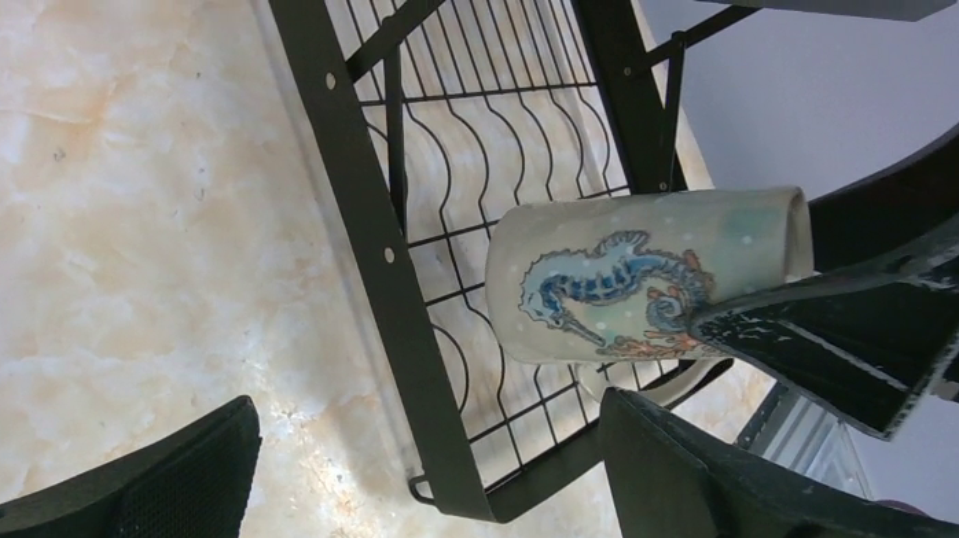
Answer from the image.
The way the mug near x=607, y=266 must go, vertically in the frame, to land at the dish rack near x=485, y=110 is up.
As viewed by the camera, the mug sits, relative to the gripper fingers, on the right.
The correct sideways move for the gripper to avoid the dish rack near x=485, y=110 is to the left.
